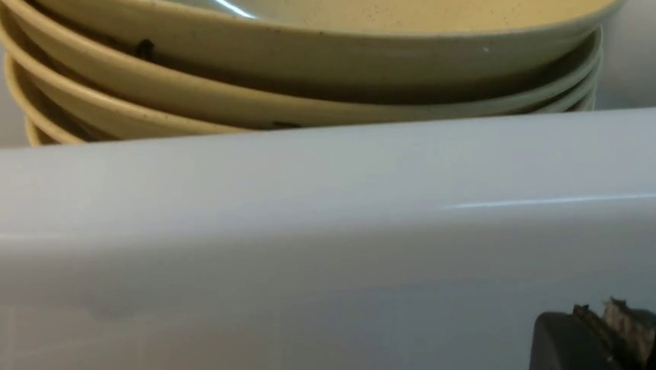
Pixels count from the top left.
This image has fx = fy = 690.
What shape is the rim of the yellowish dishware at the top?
Its rim is rounded and curved.
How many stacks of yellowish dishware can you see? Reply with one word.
One
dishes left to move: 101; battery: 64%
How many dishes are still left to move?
There are 101 dishes left to move.
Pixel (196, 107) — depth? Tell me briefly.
6.7 inches from the camera.
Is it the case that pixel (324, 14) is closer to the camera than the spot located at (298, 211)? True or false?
False.
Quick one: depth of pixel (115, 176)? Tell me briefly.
It's 4.7 inches away.
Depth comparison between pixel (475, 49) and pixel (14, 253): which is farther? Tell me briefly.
Probably pixel (475, 49).
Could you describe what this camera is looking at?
A stack of yellowish, speckled dishware sits behind the edge of a glossy white surface that fills most of the view. A dark object with a rough, brownish, worn-looking part pokes in at the bottom right corner.
